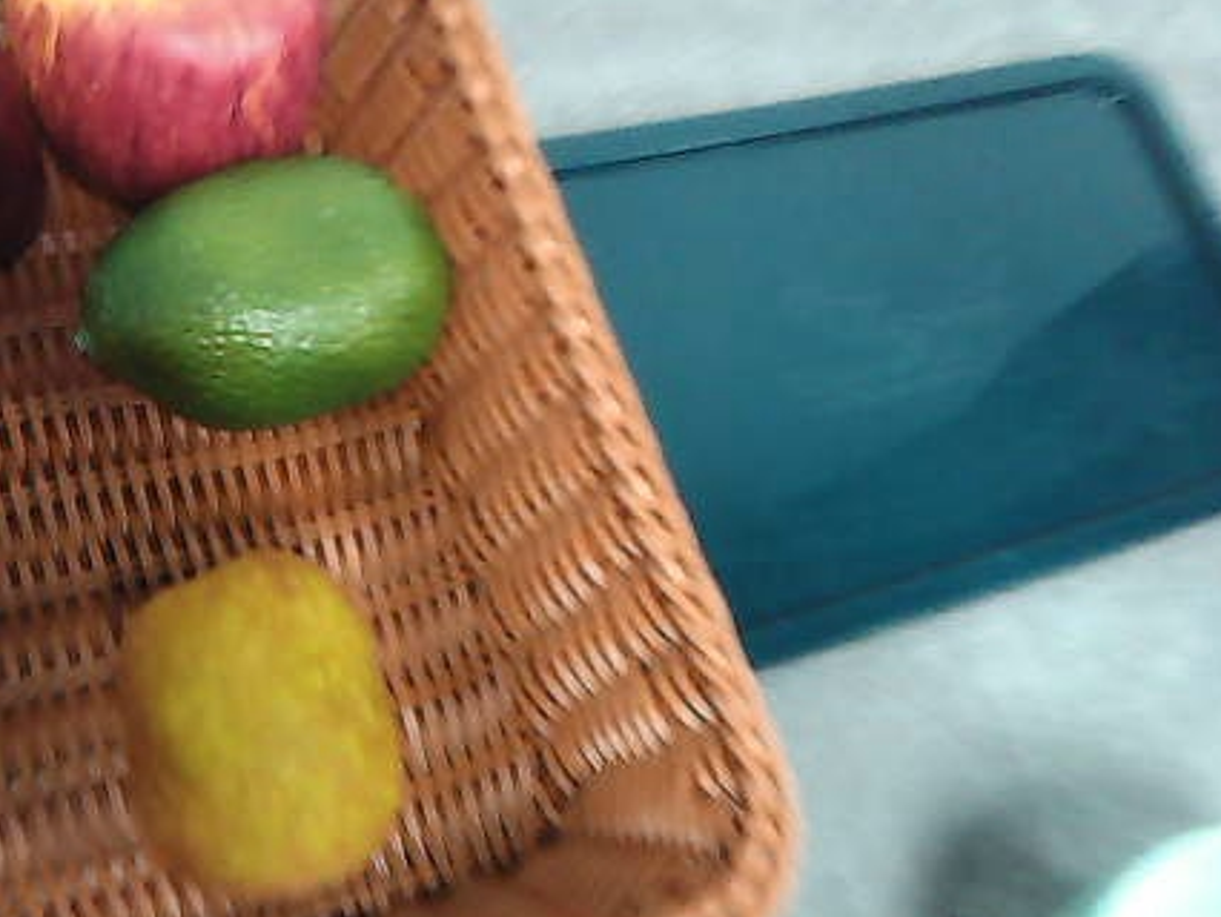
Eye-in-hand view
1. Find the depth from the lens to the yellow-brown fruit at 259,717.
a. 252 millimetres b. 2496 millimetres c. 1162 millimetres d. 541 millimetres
a
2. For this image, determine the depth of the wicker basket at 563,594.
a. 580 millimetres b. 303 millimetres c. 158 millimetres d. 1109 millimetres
b
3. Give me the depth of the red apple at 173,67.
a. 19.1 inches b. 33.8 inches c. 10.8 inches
c
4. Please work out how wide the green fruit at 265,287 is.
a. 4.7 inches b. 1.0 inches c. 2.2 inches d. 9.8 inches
c
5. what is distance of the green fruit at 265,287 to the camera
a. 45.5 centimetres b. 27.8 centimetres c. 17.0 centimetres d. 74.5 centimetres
b
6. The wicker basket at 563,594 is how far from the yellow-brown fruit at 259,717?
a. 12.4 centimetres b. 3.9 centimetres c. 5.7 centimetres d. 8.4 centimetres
d
